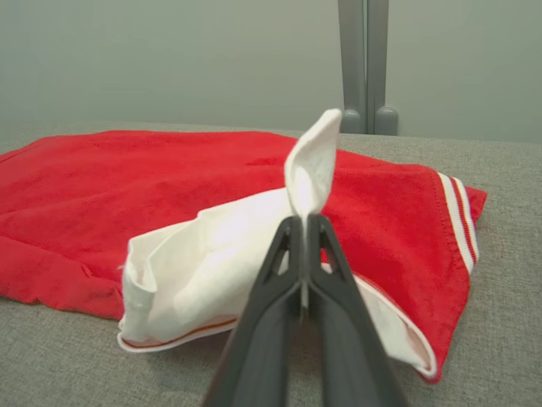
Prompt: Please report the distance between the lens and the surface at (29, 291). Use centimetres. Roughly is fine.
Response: ~25 cm

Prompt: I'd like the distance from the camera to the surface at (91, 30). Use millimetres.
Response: ~692 mm

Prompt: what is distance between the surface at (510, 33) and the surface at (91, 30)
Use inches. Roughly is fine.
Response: ~27 in

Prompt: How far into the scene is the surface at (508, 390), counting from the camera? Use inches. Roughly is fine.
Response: ~6 in

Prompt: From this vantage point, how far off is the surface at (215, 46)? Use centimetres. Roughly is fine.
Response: ~64 cm

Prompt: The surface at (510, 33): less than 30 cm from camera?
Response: Nope

